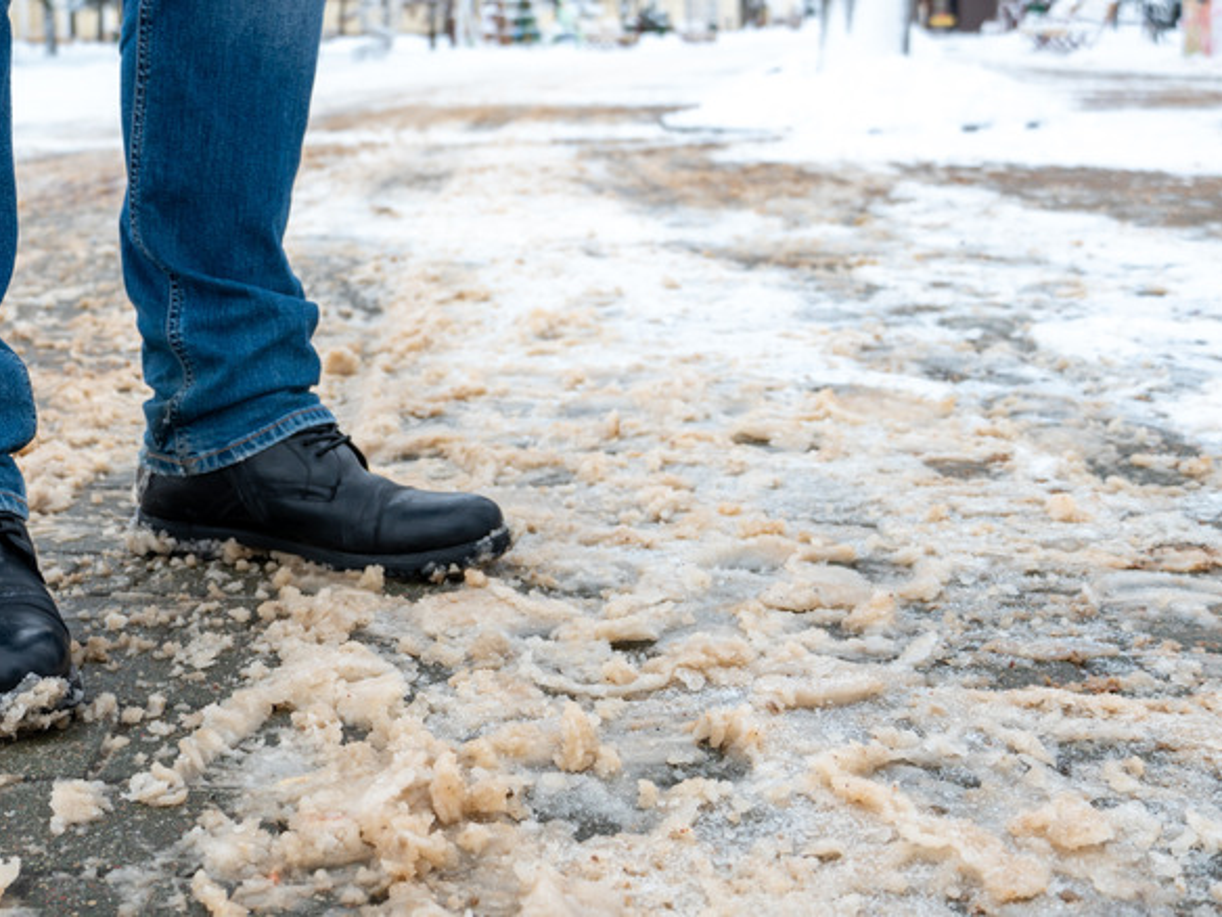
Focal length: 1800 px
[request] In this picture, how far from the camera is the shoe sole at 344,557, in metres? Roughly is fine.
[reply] 1.30 metres
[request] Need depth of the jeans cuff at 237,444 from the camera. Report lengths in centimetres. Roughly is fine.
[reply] 131 centimetres
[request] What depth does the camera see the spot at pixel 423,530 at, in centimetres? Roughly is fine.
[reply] 128 centimetres
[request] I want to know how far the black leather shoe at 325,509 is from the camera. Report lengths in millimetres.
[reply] 1297 millimetres
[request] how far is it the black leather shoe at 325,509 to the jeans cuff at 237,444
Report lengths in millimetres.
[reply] 80 millimetres
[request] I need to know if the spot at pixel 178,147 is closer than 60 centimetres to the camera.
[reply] No
